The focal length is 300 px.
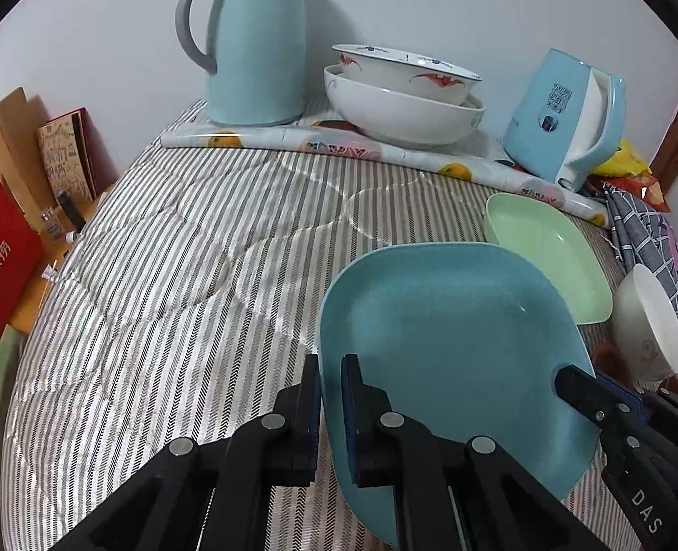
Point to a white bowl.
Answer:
(647, 319)

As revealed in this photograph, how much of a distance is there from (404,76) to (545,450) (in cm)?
30.9

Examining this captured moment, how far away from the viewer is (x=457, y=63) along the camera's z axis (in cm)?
34.3

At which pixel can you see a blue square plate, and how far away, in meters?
(449,339), 0.152 meters

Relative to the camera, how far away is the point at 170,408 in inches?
5.42

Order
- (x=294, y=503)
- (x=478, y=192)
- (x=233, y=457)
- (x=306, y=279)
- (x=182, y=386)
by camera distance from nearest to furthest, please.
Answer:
1. (x=233, y=457)
2. (x=294, y=503)
3. (x=182, y=386)
4. (x=306, y=279)
5. (x=478, y=192)

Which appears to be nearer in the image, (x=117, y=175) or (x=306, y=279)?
(x=306, y=279)

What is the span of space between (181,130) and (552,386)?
1.349 feet

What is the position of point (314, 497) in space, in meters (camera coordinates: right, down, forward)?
(-0.012, 0.113, 0.120)

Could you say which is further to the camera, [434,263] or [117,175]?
[117,175]

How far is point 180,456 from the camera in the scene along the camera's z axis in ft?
0.187

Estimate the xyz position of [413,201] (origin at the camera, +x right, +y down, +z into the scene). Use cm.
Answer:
(6.9, -6.9, 26.4)

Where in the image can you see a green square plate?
(546,250)

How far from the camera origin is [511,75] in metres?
0.338

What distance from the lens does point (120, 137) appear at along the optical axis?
16.97 inches

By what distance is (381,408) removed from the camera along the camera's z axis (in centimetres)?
8.5

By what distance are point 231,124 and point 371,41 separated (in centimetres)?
23.8

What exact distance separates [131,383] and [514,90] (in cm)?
60.3

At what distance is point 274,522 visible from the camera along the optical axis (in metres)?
0.108

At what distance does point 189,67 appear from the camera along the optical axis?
35.0 centimetres
